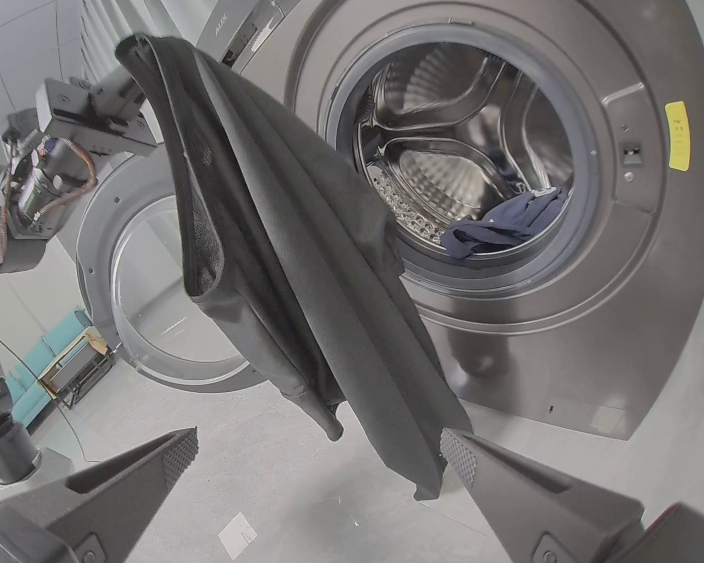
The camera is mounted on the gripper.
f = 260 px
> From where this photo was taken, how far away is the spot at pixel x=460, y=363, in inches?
~17.6 in
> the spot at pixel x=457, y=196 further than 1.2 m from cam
Nope
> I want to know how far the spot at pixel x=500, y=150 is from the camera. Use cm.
~44.9 cm
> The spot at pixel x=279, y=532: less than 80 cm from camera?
Yep
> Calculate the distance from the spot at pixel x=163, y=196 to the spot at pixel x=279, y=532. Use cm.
~67.8 cm
